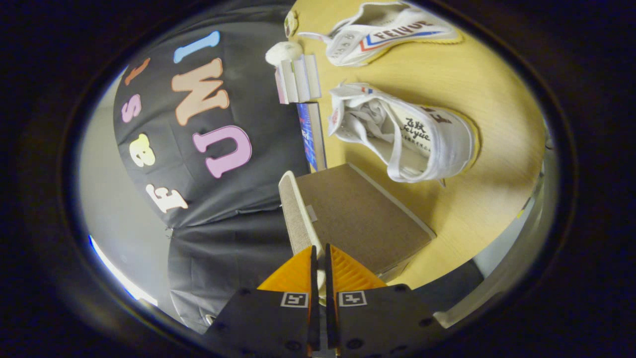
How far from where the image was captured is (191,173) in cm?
79.4

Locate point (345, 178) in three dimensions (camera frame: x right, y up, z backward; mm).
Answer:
(46, 16, -317)

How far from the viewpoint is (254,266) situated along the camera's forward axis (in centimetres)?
71.5

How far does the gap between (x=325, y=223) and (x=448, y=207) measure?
162 mm

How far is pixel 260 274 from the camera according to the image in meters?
0.68

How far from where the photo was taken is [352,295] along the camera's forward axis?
0.06 meters

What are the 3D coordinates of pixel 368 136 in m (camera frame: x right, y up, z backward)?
(0.051, 0.060, -0.163)

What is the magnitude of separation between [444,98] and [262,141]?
921 millimetres

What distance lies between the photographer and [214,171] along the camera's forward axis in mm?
860

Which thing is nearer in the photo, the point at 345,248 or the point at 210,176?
the point at 345,248

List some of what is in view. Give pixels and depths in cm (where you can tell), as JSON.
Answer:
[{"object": "brown fabric storage box", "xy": [362, 219], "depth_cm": 21.7}, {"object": "wooden table", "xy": [497, 164]}, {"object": "white canvas shoe", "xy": [407, 136]}, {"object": "blue book", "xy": [312, 134], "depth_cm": 51.6}, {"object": "black cloth wall", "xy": [223, 199], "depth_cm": 97.7}]

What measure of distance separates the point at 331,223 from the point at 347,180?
12.1cm

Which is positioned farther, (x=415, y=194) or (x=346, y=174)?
(x=346, y=174)

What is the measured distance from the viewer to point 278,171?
3.322 ft

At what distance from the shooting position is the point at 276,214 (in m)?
1.01

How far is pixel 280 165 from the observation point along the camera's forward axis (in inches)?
39.01

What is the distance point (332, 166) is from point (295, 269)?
470 mm

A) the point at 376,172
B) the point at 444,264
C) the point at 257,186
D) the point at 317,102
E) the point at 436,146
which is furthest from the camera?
the point at 257,186
